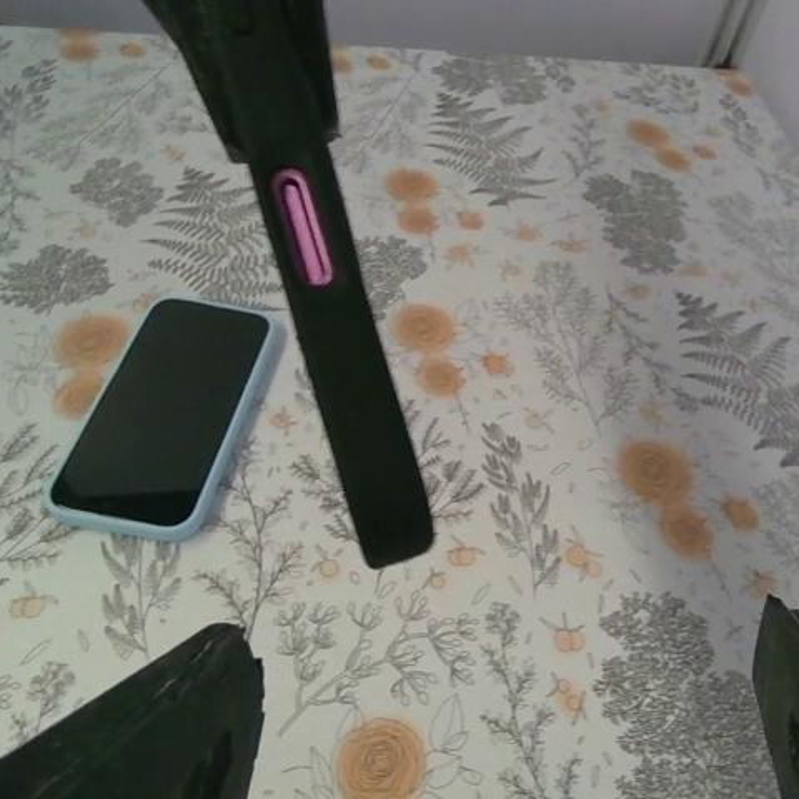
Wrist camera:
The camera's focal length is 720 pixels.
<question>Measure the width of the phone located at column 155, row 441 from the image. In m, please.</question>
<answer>0.080m</answer>
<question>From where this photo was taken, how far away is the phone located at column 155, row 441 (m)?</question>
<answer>0.373m</answer>
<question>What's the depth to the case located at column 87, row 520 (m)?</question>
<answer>0.346m</answer>
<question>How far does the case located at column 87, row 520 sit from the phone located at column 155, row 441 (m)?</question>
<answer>0.050m</answer>
